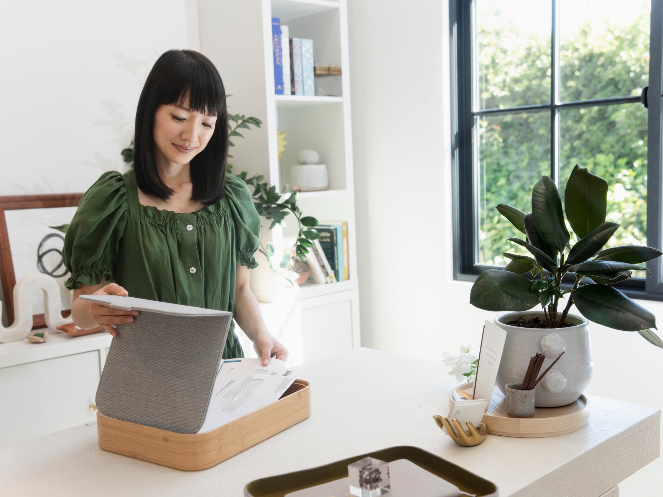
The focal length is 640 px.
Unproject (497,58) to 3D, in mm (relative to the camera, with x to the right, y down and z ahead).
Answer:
(709, -816, 2752)

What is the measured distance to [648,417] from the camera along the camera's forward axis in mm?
1226

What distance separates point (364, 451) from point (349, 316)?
1.84 metres

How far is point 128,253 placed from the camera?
4.83 ft

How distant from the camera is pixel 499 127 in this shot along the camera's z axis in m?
2.79

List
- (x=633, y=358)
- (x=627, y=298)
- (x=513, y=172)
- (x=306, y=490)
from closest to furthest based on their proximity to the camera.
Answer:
(x=306, y=490), (x=627, y=298), (x=633, y=358), (x=513, y=172)

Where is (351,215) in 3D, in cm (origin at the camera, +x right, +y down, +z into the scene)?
(9, -15, 294)

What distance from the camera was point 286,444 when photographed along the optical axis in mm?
1136

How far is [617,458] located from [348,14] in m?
2.48

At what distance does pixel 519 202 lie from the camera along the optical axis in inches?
109

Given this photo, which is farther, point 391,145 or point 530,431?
point 391,145

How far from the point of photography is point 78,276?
140 cm

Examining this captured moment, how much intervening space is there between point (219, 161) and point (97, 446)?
72 cm

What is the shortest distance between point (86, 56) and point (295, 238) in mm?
1093

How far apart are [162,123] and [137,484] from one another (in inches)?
32.0

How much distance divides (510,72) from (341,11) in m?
0.78

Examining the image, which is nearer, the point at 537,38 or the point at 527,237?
the point at 527,237

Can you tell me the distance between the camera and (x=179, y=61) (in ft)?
4.78

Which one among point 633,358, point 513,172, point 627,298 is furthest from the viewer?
point 513,172

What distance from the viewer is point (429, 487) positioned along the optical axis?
2.76ft

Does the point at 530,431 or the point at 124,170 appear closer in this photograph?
the point at 530,431

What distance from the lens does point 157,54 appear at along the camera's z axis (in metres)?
2.70

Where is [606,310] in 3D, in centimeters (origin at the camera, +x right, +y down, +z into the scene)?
(47, 11, 111)
